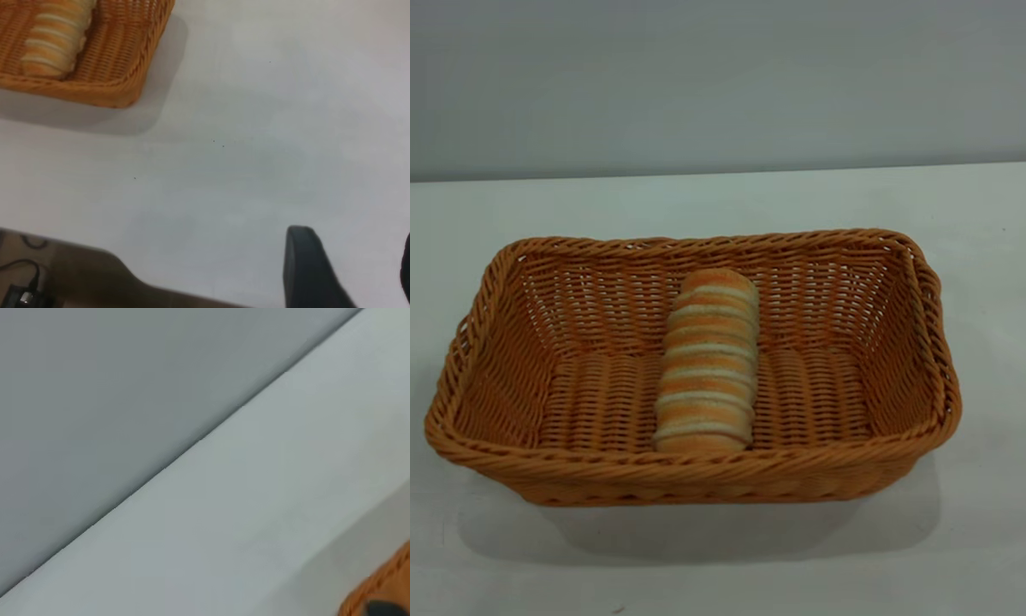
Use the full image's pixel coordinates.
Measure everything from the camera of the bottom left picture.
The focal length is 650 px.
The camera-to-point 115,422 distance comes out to 63.1 cm.
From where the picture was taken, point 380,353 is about 71.9 cm away.
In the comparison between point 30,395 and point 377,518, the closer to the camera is point 30,395.
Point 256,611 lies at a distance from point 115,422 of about 23.0 cm.
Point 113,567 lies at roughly 69.3 cm from the camera.
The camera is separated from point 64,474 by 64.3 cm.
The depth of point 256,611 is 63.5 cm.
